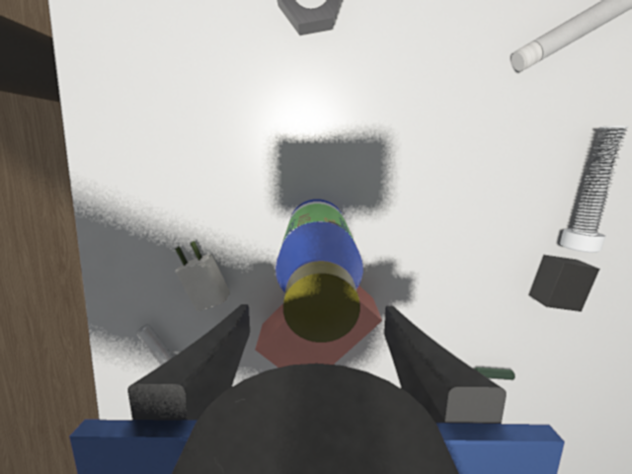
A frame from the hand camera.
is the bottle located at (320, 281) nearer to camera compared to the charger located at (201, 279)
Yep.
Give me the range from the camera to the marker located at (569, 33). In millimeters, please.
About 197 millimeters.
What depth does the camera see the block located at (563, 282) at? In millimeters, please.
About 236 millimeters.
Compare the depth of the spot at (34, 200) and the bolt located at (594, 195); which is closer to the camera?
The bolt located at (594, 195).
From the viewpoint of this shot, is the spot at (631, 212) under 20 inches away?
Yep.
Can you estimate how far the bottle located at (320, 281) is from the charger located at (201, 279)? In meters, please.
About 0.149 meters.
